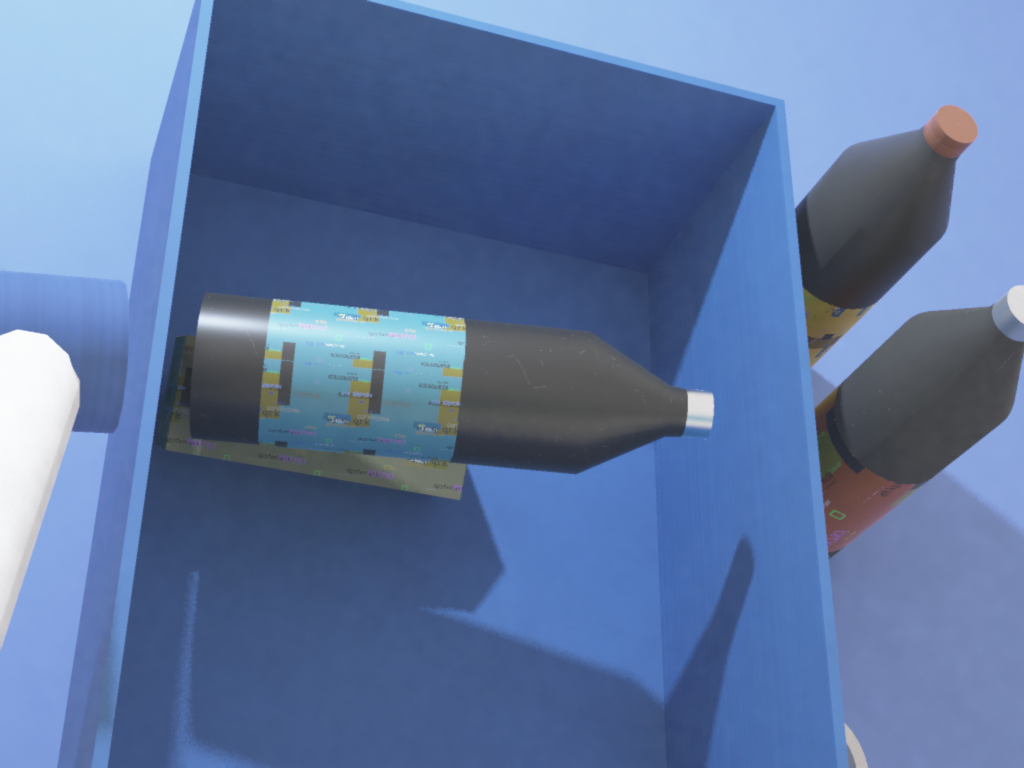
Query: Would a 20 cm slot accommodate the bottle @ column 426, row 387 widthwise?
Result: Yes.
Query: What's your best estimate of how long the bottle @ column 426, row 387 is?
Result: Approximately 31.1 cm.
